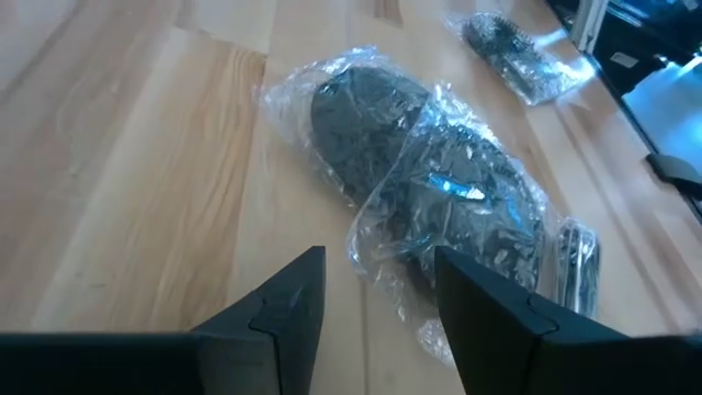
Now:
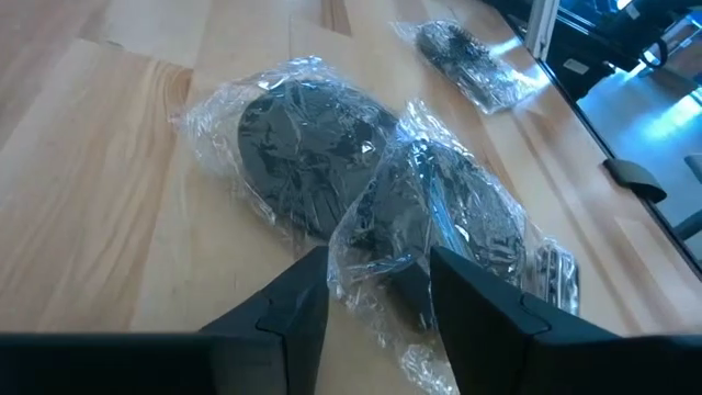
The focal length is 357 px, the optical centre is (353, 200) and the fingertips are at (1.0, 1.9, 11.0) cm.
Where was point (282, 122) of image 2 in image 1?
[346, 104]
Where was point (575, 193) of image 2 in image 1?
[615, 186]
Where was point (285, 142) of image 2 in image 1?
[350, 122]
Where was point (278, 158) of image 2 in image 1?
[344, 135]
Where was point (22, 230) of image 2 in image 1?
[148, 187]
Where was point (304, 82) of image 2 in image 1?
[363, 70]
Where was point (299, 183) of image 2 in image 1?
[363, 158]
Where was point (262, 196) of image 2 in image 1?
[333, 167]
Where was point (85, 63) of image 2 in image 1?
[182, 48]
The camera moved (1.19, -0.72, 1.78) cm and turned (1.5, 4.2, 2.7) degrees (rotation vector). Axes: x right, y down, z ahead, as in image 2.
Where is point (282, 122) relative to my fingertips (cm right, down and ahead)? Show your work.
Same point in image 1: (346, 104)
Lens distortion: small
Corrected for the turn = (346, 104) rotated by (-1.5, -4.2, -2.7) degrees = (316, 115)
Shift in x = 316 - 282 = 34 px
Pixels from centre = 316 - 353 = -37 px
Depth = (focal length · move right - pixels from centre · move ahead) / shift = (357 · 1.19 - (-37) · 1.78) / 34 = (424.83 - (-65.86)) / 34 = 490.69 / 34 = 14.4 cm
Right of the camera = (x - centre x) · depth / focal length = (282 - 353) · 14.4 / 357 = -2.9 cm
Down from the camera = (y - centre y) · depth / focal length = (122 - 200) · 14.4 / 357 = -3.1 cm
Offset = (right, down, depth) - fingertips = (-2.9, -3.1, 14.4) - (1.0, 1.9, 11.0) = (-3.9, -5.0, 3.4) cm
If I closed now, would that point be between the fingertips? no
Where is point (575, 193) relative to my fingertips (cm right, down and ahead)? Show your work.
Same point in image 1: (615, 186)
Lens distortion: small
Corrected for the turn = (615, 186) rotated by (-1.5, -4.2, -2.7) degrees = (576, 185)
Shift in y = 185 - 193 = -8 px, too small to triangulate
Depth ≈ 23.7 cm
Right of the camera ≈ 14.9 cm
Down from the camera ≈ -0.5 cm
Offset = (right, down, depth) - fingertips = (14.9, -0.5, 23.7) - (1.0, 1.9, 11.0) = (13.9, -2.4, 12.7) cm
If I closed now, would that point be between the fingertips? no
